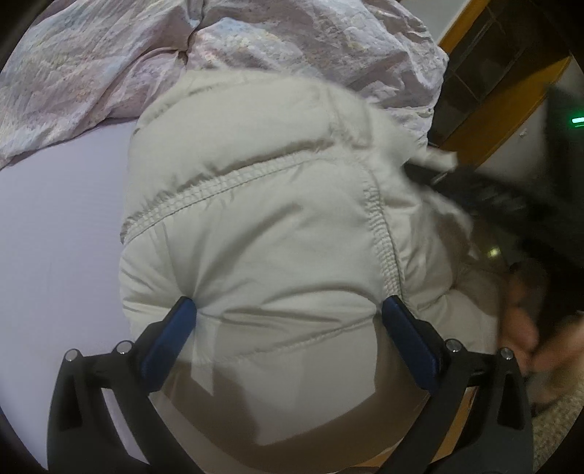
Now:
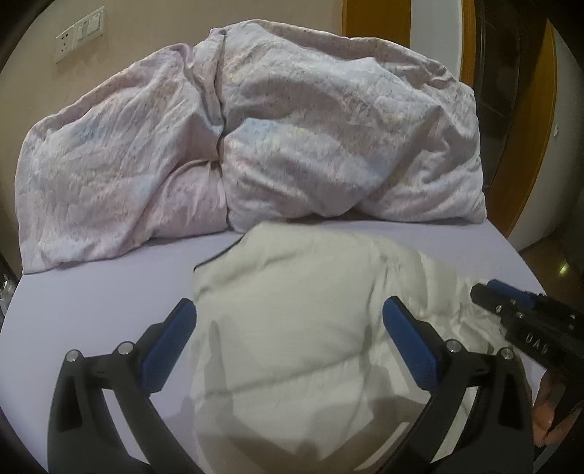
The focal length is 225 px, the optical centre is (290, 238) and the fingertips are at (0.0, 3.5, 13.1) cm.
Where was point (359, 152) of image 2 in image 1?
[318, 64]
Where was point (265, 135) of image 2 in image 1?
[237, 33]
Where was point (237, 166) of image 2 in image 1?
[204, 54]
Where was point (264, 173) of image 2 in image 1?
[227, 64]
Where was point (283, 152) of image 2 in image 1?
[250, 49]
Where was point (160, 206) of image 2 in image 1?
[123, 85]
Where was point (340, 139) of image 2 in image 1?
[304, 50]
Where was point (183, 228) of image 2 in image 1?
[141, 106]
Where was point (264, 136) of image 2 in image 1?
[236, 33]
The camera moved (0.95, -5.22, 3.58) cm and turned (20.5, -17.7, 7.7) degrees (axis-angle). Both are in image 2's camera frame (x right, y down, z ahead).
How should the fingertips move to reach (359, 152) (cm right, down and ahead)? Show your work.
Match in image 1: (318, 64)
Lens distortion: too large to triangulate
Estimated depth ≈ 31.3 cm
Right of the camera ≈ 10.5 cm
Down from the camera ≈ -13.0 cm
Offset = (right, down, depth) - fingertips = (10.5, -13.0, 31.3) - (0.0, 3.5, 13.1) = (10.5, -16.5, 18.2) cm
Between the fingers? no
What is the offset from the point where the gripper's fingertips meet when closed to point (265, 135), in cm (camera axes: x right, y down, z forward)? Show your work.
Match in image 1: (237, 33)
Lens distortion: too large to triangulate
Estimated depth ≈ 29.9 cm
Right of the camera ≈ -3.7 cm
Down from the camera ≈ -14.7 cm
Offset = (right, down, depth) - fingertips = (-3.7, -14.7, 29.9) - (0.0, 3.5, 13.1) = (-3.7, -18.2, 16.8) cm
Between the fingers? no
